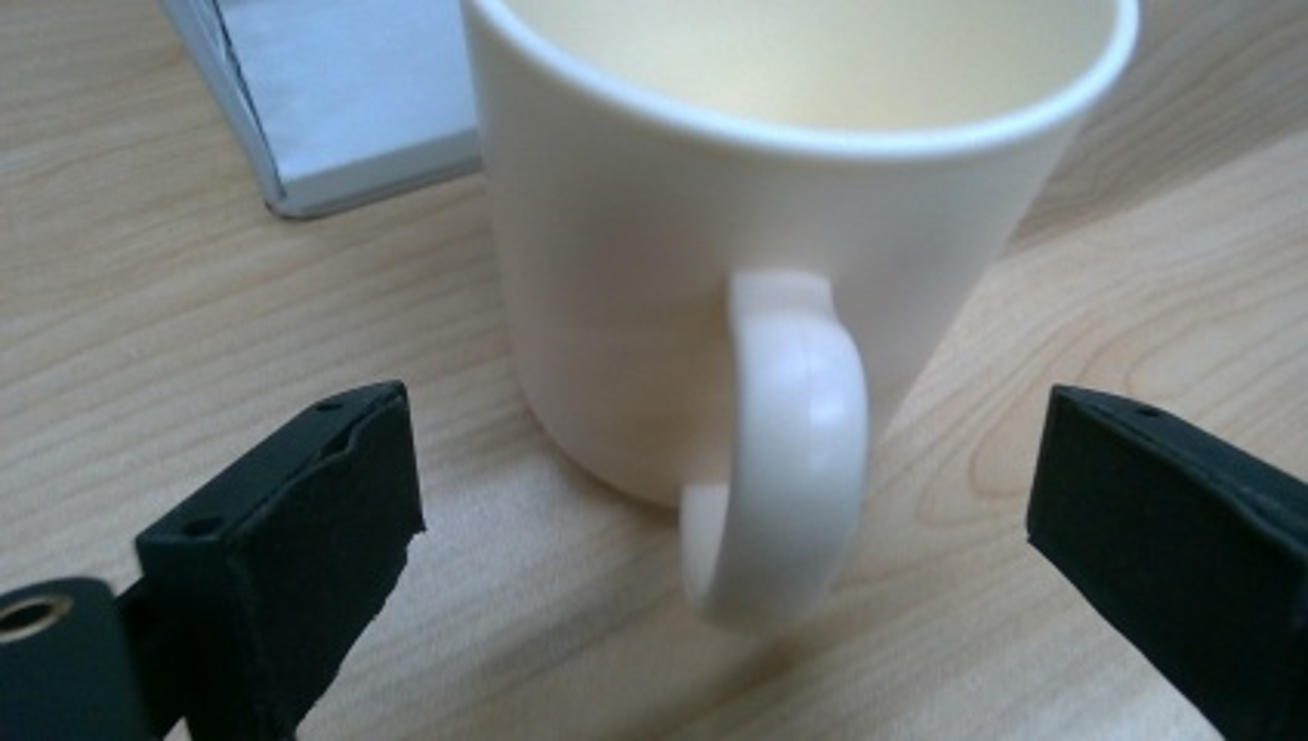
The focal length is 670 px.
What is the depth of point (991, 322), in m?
0.169
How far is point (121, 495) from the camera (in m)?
0.130
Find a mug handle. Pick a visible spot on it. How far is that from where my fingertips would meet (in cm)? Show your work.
Where the fingertips would meet: at (711, 415), depth: about 11.4 cm
Mug handle: at (782, 449), depth: about 6.0 cm
Ahead = object depth - fingertip depth = 6.0 - 11.4 = -5.4 cm
Right of the fingertips: about 0.2 cm
Down from the fingertips: about 0.0 cm
Distance = sqrt(ahead^2 + right^2 + down^2) = sqrt((-5.4)^2 + 0.2^2 + 0.0^2) = 5.4 cm
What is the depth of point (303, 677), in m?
0.068
